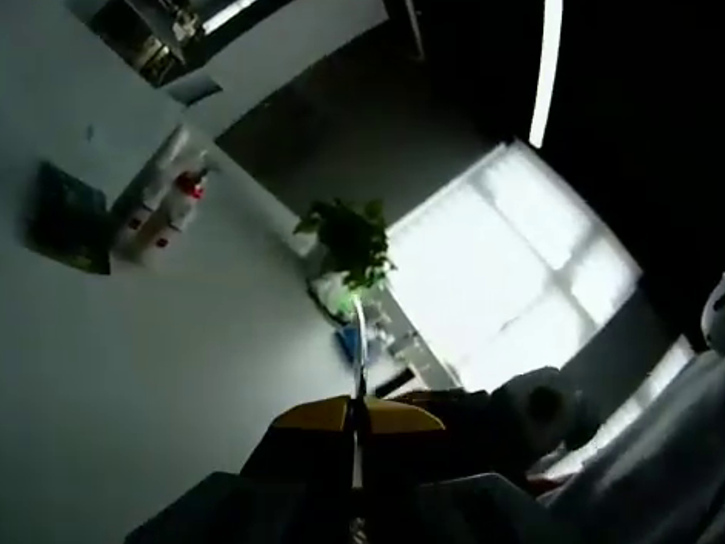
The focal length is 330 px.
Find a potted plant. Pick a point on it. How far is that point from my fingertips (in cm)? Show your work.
Where the fingertips would meet: pixel (350, 377), depth: about 12.4 cm
Potted plant: pixel (353, 262), depth: about 114.8 cm
Ahead = object depth - fingertip depth = 114.8 - 12.4 = 102.4 cm
Right of the fingertips: about -1.1 cm
Down from the fingertips: about -0.9 cm
Total distance = sqrt(ahead^2 + right^2 + down^2) = sqrt(102.4^2 + (-1.1)^2 + (-0.9)^2) = 102.4 cm
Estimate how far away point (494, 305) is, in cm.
231.8
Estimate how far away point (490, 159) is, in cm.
269.5
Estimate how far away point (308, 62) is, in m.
2.729
